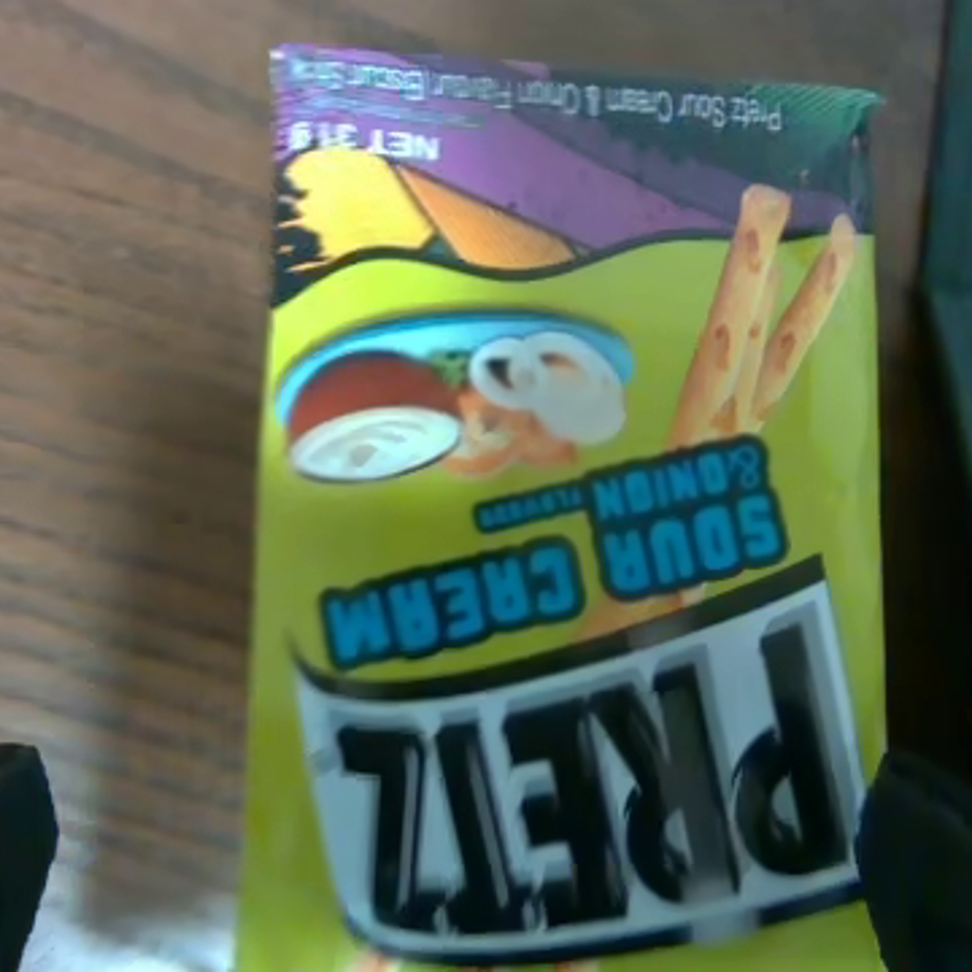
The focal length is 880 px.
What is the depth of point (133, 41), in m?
0.136
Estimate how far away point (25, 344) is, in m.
0.130
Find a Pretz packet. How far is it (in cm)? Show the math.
Position in the image: (571, 733)
Edge pixels: (257, 508), (875, 523)
Span in the image = √((875 - 257)² + (523 - 508)²) = 618 px
Actual span ≈ 7.2 cm
Distance from the camera = focal length × actual span / span in the image = 880 × 7.2 / 618 = 10.3 cm
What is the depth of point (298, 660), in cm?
9.6
